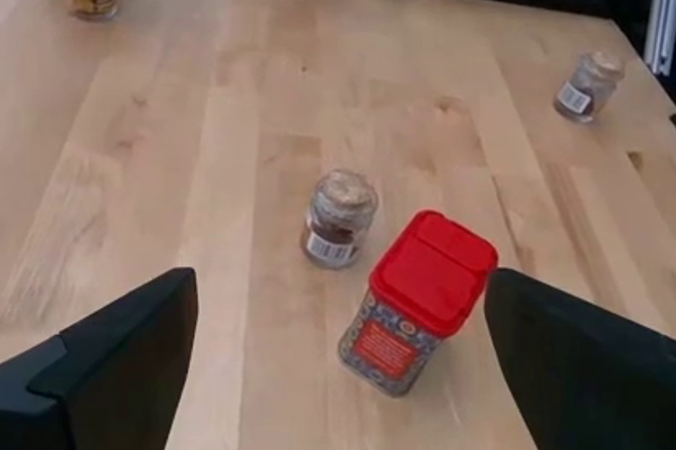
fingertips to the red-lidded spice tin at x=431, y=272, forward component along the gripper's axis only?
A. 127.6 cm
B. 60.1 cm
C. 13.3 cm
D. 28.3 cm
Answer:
C
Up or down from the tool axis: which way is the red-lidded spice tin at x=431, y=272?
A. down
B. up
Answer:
A
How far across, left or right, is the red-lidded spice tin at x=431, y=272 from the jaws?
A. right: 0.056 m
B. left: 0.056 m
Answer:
A
